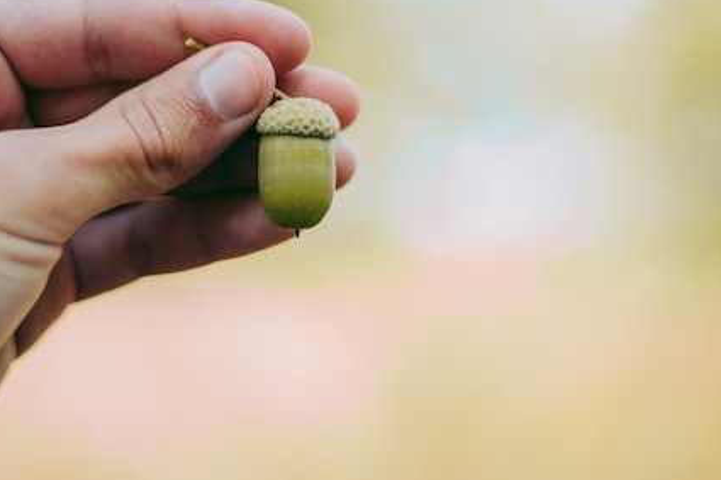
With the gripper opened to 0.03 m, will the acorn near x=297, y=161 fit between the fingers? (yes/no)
yes

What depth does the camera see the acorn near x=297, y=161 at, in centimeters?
The camera is 27.7 cm from the acorn near x=297, y=161.

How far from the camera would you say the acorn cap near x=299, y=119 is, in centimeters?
Maybe 27.9 cm.

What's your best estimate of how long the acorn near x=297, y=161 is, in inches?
Somewhere around 1.0 in.

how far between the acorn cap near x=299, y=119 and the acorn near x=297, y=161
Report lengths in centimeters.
Just about 0.8 cm.

